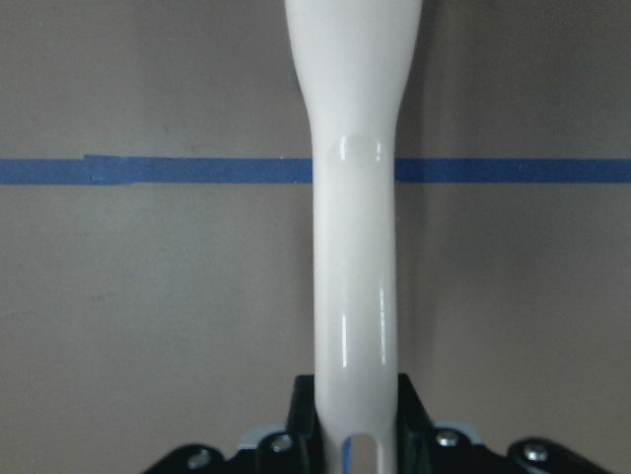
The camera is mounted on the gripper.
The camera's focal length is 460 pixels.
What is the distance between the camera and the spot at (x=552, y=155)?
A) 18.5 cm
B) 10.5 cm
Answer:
A
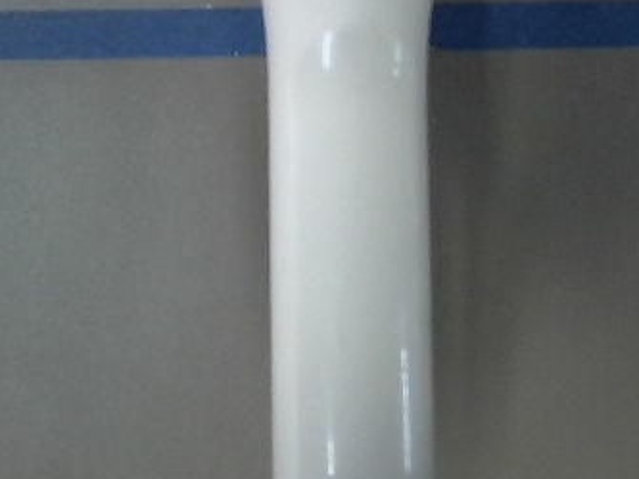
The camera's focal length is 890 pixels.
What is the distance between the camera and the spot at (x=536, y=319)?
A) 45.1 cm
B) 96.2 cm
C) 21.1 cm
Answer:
C
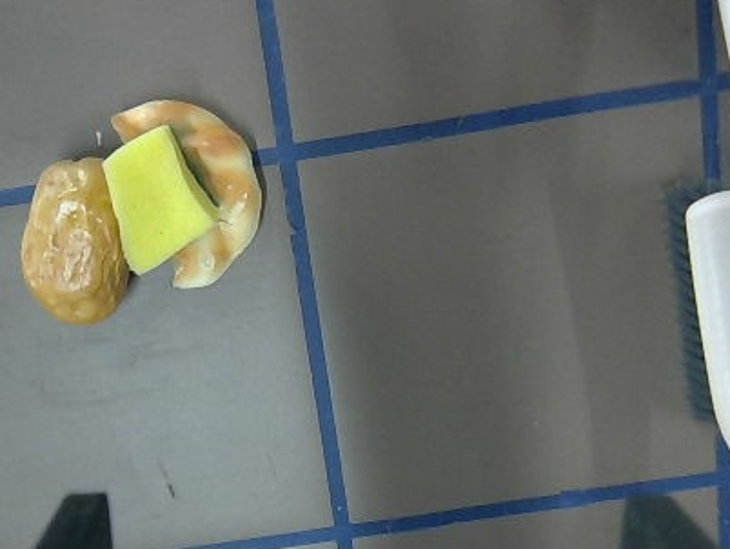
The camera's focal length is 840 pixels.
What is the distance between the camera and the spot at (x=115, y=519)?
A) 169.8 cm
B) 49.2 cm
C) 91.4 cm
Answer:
B
